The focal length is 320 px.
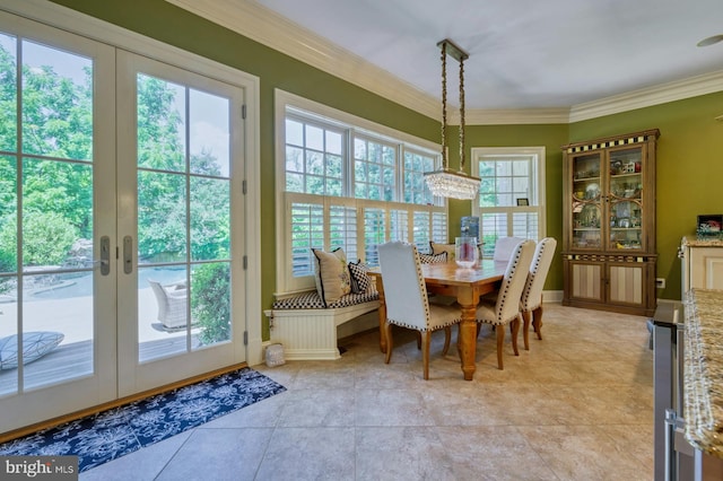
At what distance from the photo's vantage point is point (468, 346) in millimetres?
2395

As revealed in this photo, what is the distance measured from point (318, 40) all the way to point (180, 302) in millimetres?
2576

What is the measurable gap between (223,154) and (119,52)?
847mm

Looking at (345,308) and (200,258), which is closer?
(200,258)

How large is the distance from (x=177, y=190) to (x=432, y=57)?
9.04 feet

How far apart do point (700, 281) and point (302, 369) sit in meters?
3.92

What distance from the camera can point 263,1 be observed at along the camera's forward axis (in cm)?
248

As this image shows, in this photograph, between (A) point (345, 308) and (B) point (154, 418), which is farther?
(A) point (345, 308)

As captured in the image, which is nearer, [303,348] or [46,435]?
[46,435]

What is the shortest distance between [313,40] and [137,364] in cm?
300

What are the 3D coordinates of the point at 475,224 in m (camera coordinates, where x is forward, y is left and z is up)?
(4.69, -1.66, 0.24)

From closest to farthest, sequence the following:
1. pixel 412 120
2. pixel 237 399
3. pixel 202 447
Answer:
pixel 202 447 → pixel 237 399 → pixel 412 120

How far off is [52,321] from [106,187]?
832 millimetres

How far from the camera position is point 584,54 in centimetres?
329

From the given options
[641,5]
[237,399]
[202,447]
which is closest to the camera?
[202,447]

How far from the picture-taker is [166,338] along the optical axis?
226 cm

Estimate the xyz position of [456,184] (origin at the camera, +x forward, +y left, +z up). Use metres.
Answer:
(3.05, -0.91, 0.53)

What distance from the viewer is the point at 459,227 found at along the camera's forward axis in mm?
4840

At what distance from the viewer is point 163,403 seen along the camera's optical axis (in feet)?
6.75

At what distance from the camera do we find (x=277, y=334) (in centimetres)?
278

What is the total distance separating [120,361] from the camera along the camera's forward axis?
2.06 m

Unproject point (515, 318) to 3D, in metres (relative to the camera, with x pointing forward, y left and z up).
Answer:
(2.84, -1.37, -0.70)

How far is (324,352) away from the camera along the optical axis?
9.13 feet
